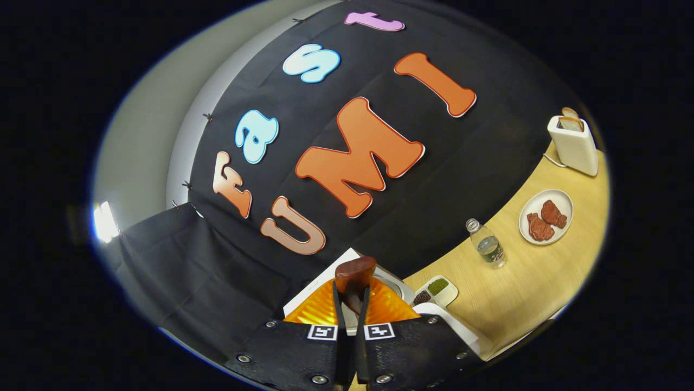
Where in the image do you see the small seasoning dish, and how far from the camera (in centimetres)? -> column 436, row 290, 45.7 cm
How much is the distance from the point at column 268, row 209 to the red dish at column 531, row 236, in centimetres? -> not found
